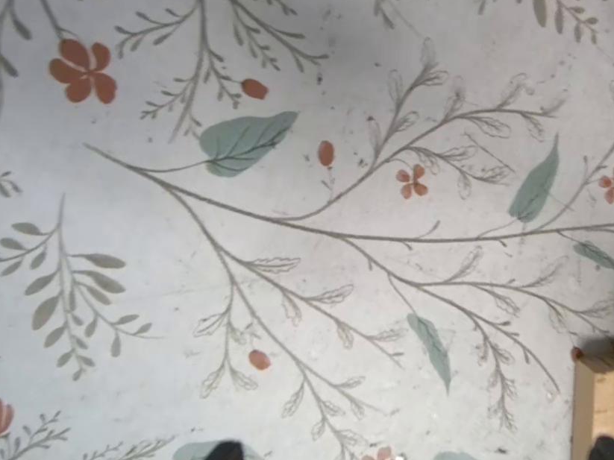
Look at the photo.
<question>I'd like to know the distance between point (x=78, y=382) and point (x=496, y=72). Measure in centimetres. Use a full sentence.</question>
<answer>Measured in 3D, the distance from point (x=78, y=382) to point (x=496, y=72) is 17.2 cm.</answer>
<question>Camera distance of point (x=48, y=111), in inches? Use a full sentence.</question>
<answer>Point (x=48, y=111) appears at a camera distance of 6.6 in.</answer>
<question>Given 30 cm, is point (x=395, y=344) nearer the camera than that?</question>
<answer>Yes</answer>
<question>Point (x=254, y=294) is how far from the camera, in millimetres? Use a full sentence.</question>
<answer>Point (x=254, y=294) has a depth from the camera of 183 mm.</answer>
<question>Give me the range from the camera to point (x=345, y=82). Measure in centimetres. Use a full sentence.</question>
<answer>Point (x=345, y=82) sits 17.1 cm from the camera.</answer>
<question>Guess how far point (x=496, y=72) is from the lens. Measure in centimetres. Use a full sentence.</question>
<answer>Point (x=496, y=72) is at a depth of 17.3 cm.</answer>
